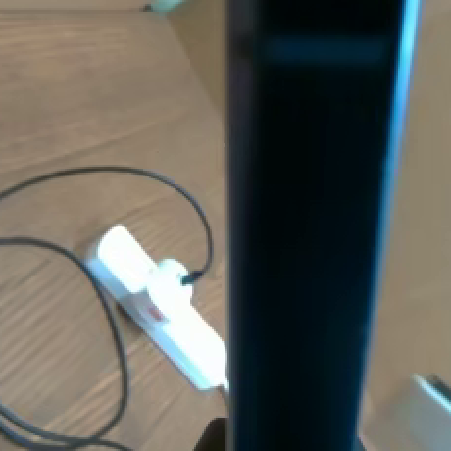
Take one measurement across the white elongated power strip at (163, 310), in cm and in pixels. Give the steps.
Physical size ≈ 6.5 cm
Opposite edges: (144, 329), (192, 285)
Size in the image = √((192 − 144)² + (329 − 285)²) = 65 px
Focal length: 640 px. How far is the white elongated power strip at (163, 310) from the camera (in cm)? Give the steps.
Depth = focal length × physical size ÷ size in the image = 640 × 6.5 ÷ 65 = 64.0 cm
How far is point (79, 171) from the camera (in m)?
0.689
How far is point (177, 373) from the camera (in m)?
0.691
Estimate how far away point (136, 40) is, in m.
0.904
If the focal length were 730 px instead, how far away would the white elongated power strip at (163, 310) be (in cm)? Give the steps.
Depth = focal length × physical size ÷ size in the image = 730 × 6.5 ÷ 65 = 73.0 cm
